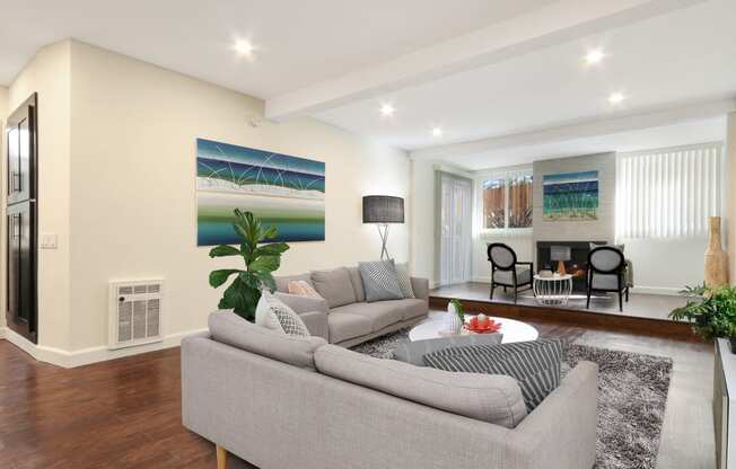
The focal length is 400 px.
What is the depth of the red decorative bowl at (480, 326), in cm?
310.2
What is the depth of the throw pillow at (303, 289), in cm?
356.6
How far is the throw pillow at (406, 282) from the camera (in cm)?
458.6
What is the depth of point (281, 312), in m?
2.008
